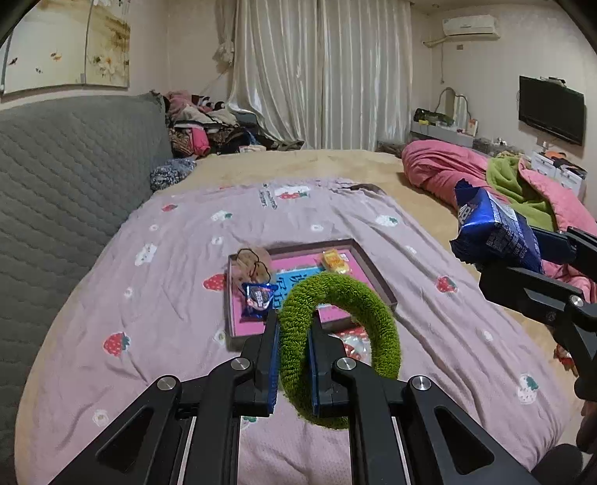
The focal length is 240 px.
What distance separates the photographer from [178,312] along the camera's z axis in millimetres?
417

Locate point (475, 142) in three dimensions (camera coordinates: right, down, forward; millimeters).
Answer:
(1949, -1132, 1973)

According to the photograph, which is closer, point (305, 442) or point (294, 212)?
point (305, 442)

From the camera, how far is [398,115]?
2683 millimetres

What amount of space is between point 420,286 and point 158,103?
1908mm

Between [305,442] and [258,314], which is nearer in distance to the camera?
[305,442]

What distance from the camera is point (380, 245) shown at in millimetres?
612

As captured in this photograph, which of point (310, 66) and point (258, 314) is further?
point (310, 66)

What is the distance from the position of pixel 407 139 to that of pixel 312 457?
345.4 centimetres

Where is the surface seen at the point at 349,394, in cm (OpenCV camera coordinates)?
(1.7, 5.0, 6.7)

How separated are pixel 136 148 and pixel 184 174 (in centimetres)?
32.5

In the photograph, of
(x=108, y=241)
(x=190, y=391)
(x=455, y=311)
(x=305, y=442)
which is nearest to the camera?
(x=190, y=391)

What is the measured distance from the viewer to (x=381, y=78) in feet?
7.77

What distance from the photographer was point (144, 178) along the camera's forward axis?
1029 millimetres

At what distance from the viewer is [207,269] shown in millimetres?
534

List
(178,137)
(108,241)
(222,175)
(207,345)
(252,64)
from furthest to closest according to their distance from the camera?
(252,64), (178,137), (222,175), (108,241), (207,345)

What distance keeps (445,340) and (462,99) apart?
3.22 meters

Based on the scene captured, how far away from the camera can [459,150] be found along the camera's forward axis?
85.7cm

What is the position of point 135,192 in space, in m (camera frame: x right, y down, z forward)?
(-0.761, -0.245, 0.929)

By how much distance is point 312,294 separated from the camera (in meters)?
0.11

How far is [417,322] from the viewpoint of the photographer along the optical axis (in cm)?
39.4

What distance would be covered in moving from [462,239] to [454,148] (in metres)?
1.09

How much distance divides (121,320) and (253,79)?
2.57 metres
